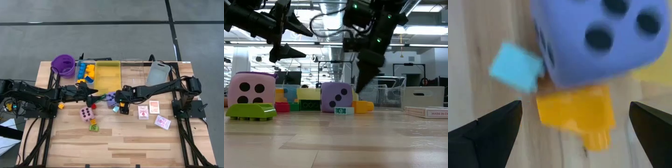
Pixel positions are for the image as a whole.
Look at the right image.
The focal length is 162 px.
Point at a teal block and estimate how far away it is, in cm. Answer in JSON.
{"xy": [517, 66], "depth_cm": 14.3}
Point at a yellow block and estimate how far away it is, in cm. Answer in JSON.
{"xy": [576, 111], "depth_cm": 13.8}
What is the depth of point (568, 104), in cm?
13.7
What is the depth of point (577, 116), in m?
0.138
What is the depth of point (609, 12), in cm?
9.2
